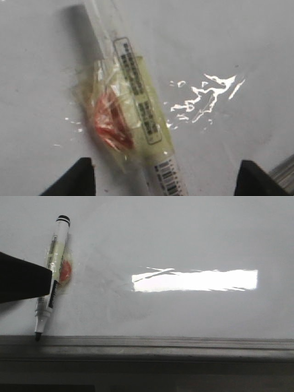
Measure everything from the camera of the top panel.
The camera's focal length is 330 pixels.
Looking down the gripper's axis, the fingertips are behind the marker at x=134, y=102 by 0.7 inches.
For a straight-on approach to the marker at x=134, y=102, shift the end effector 0.5 inches left and 0.9 inches up.
